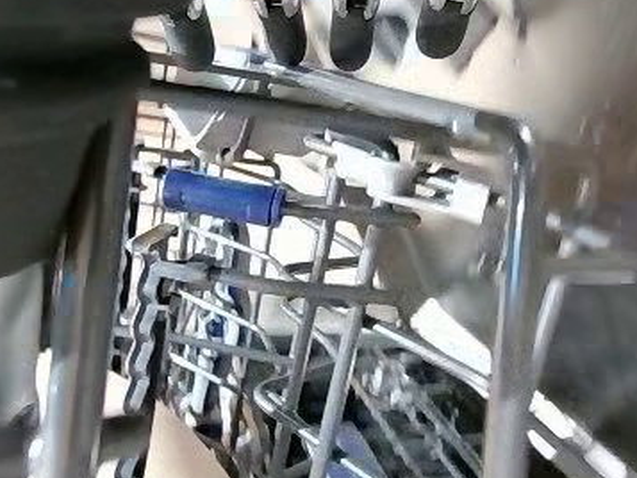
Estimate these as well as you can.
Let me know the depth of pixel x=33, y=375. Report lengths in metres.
0.084 m
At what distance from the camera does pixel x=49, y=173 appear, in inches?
2.5 in
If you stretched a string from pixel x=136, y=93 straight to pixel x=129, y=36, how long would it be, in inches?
0.3 in
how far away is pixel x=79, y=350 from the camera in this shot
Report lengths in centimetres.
7.1 cm
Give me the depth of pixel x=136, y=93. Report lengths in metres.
0.066 m
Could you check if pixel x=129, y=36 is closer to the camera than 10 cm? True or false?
true
